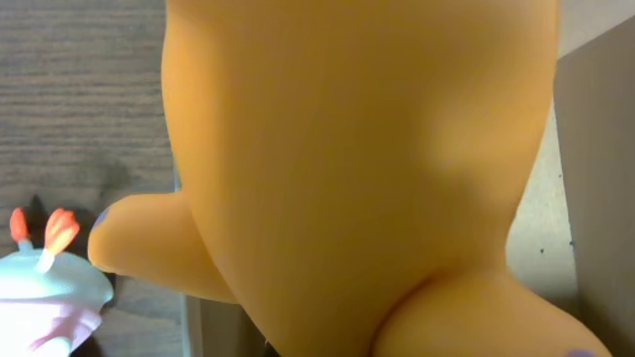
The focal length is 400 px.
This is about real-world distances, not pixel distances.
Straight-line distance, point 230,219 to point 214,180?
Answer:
approximately 0.6 centimeters
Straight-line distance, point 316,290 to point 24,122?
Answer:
approximately 22.4 centimeters
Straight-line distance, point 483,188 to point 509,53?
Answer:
approximately 2.0 centimeters
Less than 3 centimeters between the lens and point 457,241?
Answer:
no
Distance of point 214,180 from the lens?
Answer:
approximately 6.2 centimeters
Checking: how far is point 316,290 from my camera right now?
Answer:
approximately 6.2 centimeters
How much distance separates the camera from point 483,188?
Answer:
approximately 5.9 centimeters
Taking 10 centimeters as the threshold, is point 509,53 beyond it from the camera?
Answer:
no
